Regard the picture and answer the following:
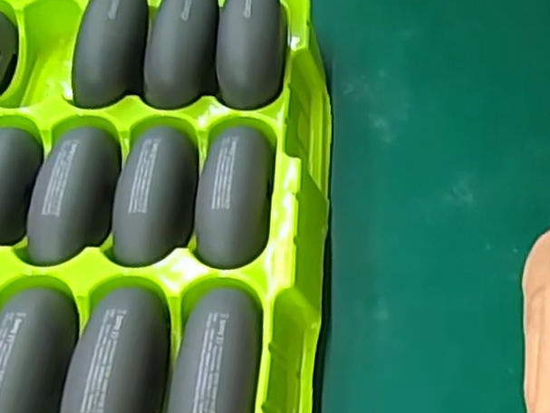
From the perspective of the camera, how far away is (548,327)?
0.420ft

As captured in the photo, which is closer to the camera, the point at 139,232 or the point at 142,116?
the point at 139,232

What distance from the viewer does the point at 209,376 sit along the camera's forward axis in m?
0.213

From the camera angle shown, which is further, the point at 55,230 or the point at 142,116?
the point at 142,116

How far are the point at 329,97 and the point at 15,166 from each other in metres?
0.135

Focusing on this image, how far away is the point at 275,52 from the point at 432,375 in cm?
14.6

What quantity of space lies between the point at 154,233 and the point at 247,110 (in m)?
0.068

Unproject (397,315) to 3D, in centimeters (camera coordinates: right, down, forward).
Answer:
(4.5, 4.0, 26.4)

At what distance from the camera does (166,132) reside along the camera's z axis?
0.948ft

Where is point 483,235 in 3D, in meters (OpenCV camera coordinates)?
(0.083, 0.012, 0.282)

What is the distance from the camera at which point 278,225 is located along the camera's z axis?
255mm

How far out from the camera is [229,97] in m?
0.295

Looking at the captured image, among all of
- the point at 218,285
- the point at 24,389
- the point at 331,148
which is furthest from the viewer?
the point at 331,148

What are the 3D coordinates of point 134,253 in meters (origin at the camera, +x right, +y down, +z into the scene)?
(-0.049, 0.016, 0.255)

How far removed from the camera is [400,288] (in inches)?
10.61

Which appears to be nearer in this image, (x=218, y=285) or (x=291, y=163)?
(x=218, y=285)

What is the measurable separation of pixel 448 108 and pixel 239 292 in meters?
0.147

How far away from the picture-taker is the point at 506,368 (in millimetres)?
247

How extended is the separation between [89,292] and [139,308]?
1.7cm

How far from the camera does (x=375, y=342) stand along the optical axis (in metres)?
0.257

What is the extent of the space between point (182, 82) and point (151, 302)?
0.310 ft

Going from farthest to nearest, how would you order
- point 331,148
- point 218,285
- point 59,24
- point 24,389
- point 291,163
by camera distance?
1. point 59,24
2. point 331,148
3. point 291,163
4. point 218,285
5. point 24,389

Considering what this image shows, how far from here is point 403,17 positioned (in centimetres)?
37.5
